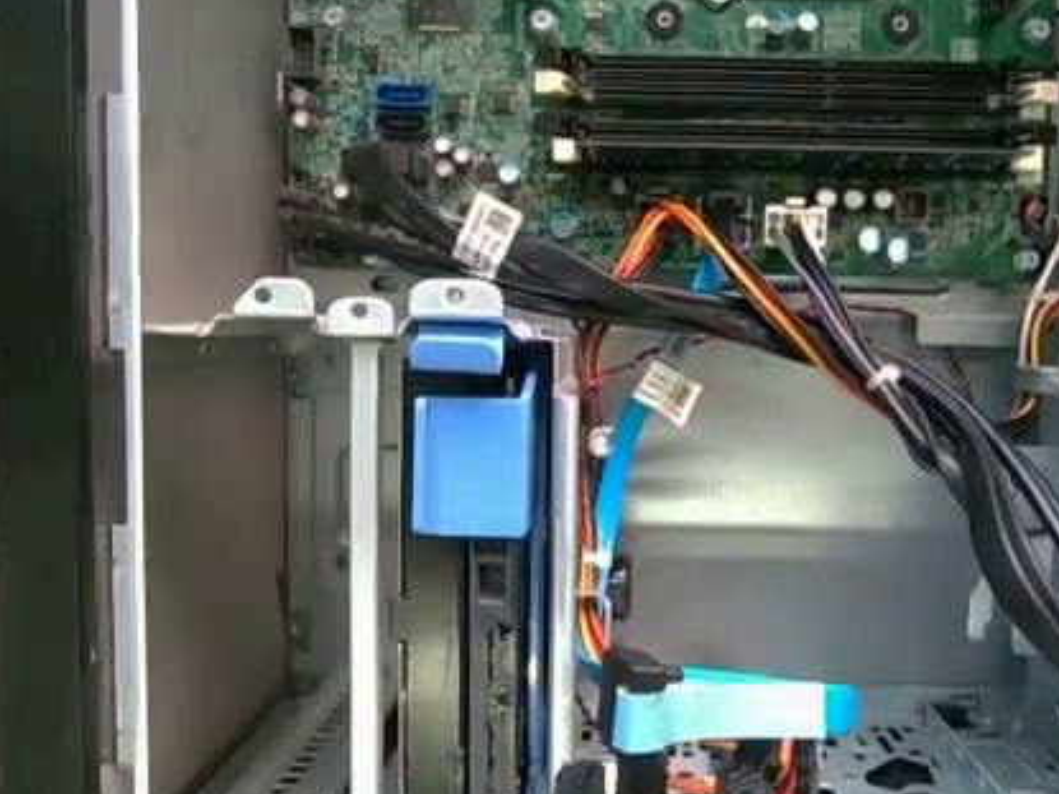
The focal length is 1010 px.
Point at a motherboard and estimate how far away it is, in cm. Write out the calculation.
Pixel: (764, 3)
Opposite edges: (291, 17), (1051, 35)
Span in the image = √((1051 - 291)² + (35 - 17)²) = 760 px
Actual span ≈ 24.2 cm
Distance = focal length · actual span / span in the image = 1010 · 24.2 / 760 = 32.2 cm
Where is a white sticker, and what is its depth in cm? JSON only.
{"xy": [491, 225], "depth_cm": 25.4}
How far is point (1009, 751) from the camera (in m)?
0.324
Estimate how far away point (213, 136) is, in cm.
26.0
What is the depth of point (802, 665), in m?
0.353
